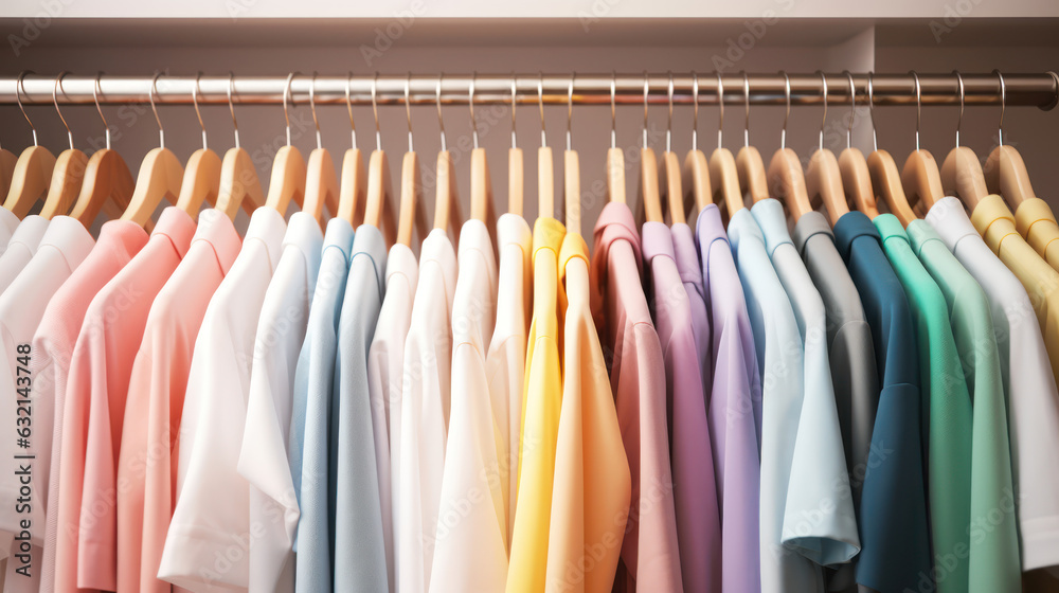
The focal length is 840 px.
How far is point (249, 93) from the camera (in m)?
0.73
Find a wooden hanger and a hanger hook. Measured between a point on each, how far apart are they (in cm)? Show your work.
Wooden hanger: pixel (825, 173), depth ≈ 70.6 cm
Hanger hook: pixel (917, 106), depth ≈ 72.5 cm
Offset across the image ≈ 10.6 cm
Depth offset = 72.5 − 70.6 = 1.9 cm
Straight-line distance = √(offset across the image² + depth offset²) = √(10.6² + 1.9²) = 10.8 cm
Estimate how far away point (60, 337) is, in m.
0.57
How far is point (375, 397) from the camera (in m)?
0.58
